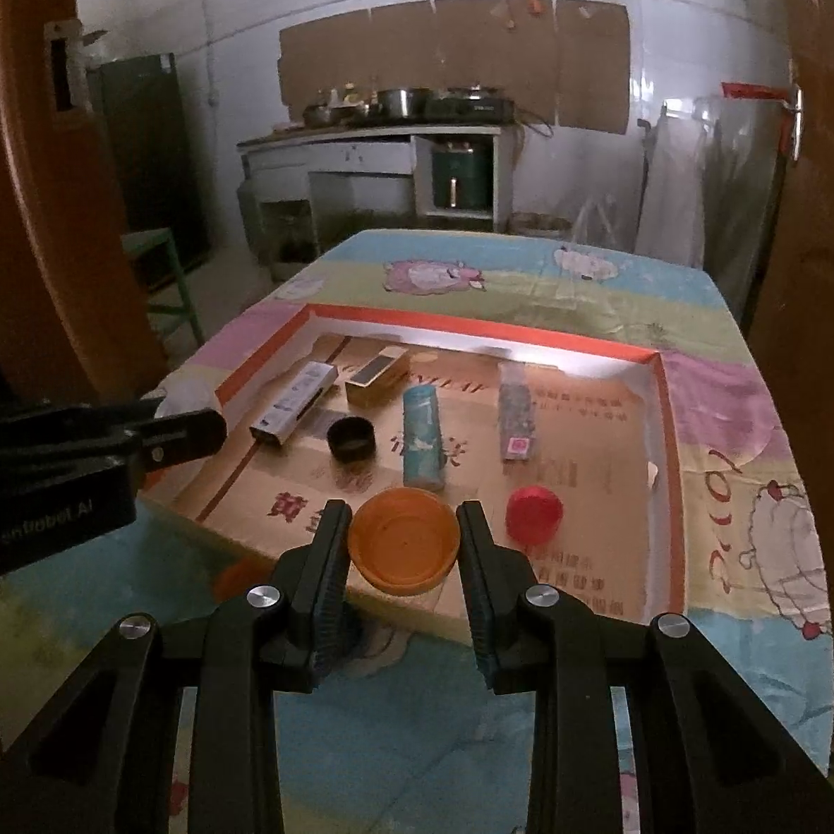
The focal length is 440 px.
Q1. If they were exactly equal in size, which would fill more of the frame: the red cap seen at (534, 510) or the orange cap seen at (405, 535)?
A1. the orange cap

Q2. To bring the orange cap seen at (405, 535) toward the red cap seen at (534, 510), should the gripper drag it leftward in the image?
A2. no

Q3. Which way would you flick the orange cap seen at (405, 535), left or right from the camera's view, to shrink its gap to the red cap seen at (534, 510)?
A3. right

